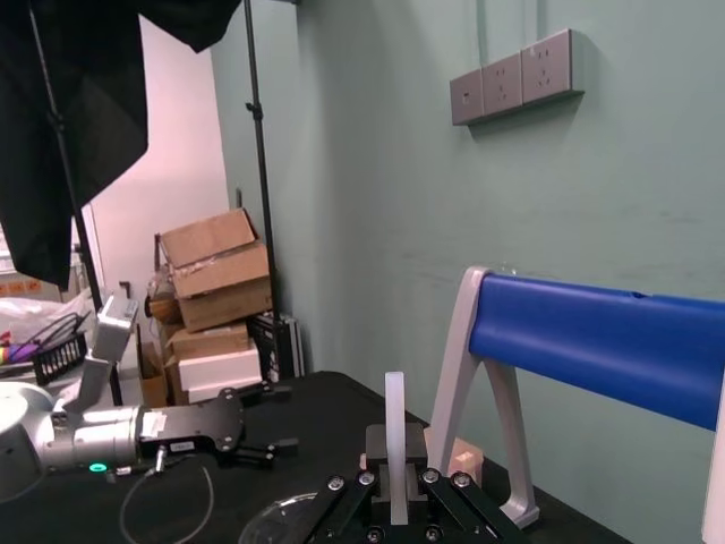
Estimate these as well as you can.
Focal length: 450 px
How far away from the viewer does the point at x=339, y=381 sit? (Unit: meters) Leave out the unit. 0.867
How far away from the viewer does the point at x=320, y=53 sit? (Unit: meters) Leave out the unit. 1.402
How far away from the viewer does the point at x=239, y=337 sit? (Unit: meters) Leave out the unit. 1.823
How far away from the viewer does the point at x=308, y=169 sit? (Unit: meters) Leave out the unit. 1.592
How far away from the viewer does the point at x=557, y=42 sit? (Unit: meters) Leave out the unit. 0.666
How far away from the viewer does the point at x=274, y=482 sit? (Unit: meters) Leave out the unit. 0.557
